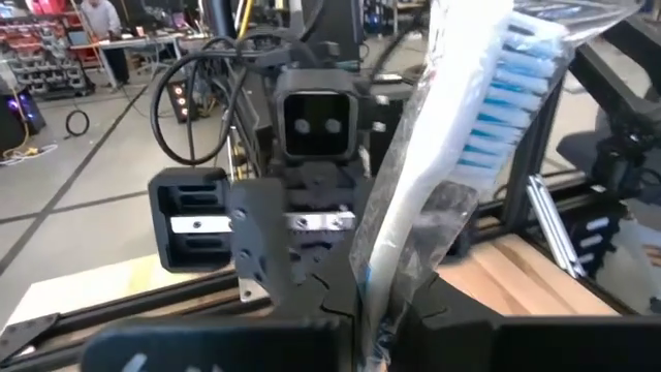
Do you think the spot at pixel (628, 123) or the wrapped toothbrush located at (496, 114) is closer to the camera?
A. the wrapped toothbrush located at (496, 114) B. the spot at pixel (628, 123)
A
Is the spot at pixel (157, 279) farther from the camera than the spot at pixel (608, 195), or is it the other way around?
A. the spot at pixel (608, 195) B. the spot at pixel (157, 279)
A
distance camera the spot at pixel (242, 228)
A. 17 centimetres B. 10 centimetres
A
